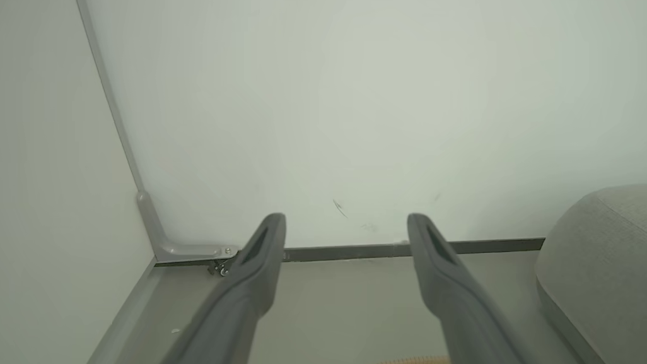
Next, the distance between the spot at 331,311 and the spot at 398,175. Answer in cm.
40.0

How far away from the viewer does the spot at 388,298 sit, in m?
0.790

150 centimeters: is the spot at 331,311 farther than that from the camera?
no

